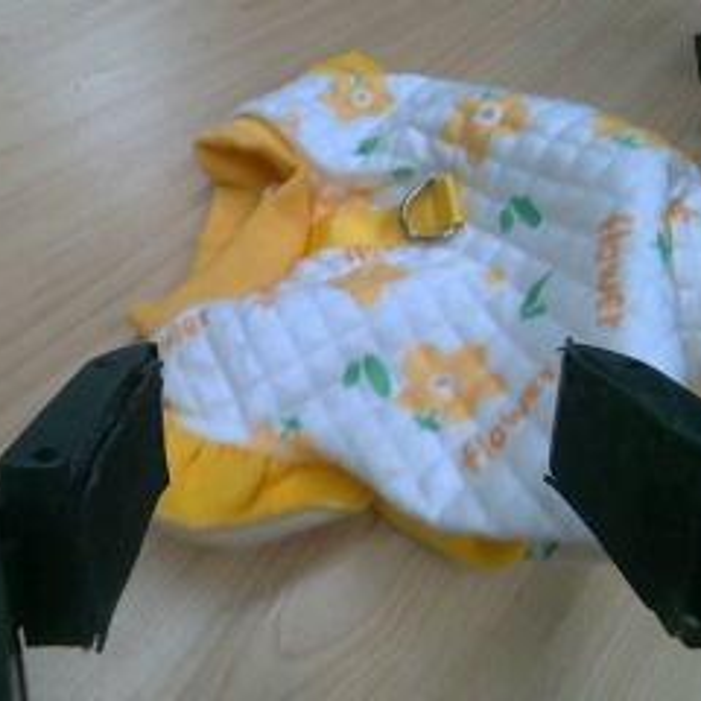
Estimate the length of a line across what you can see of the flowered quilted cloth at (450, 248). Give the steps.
Real span: about 14.7 cm
Edge pixels: (427, 541), (464, 86)
Span in the image = sqrt((464 - 427)^2 + (541 - 86)^2) = 457 px
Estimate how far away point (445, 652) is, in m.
0.17
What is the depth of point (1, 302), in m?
0.22
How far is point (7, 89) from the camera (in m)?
0.28
